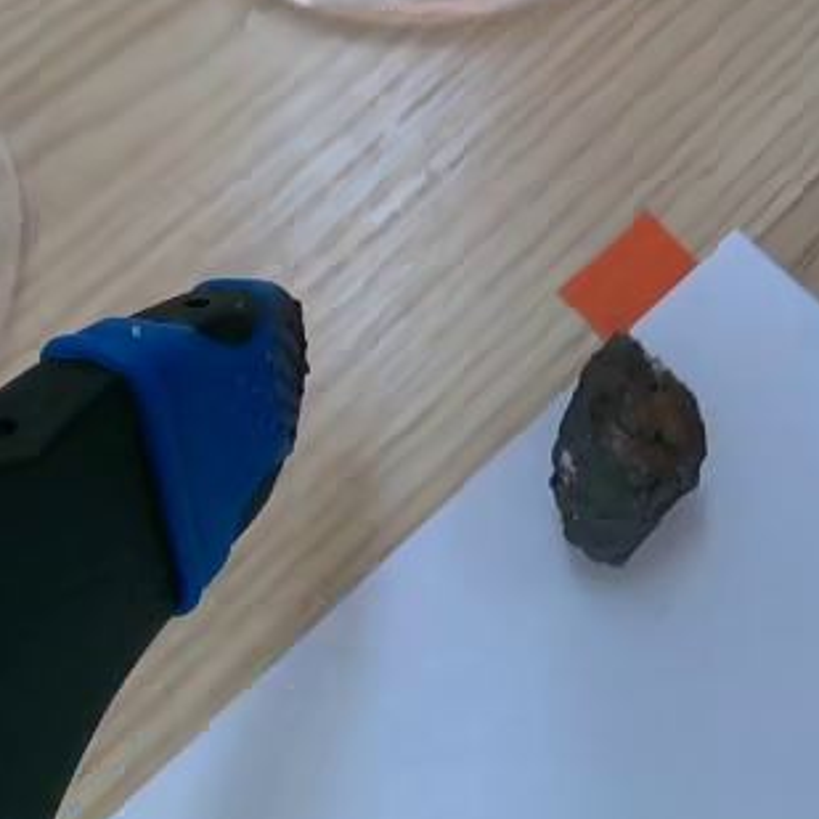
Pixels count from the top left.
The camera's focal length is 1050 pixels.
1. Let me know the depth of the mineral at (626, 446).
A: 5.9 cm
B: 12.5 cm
B
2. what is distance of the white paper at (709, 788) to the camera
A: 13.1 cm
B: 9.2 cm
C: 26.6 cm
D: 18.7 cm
A
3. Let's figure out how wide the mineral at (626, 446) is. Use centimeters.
2.2 cm
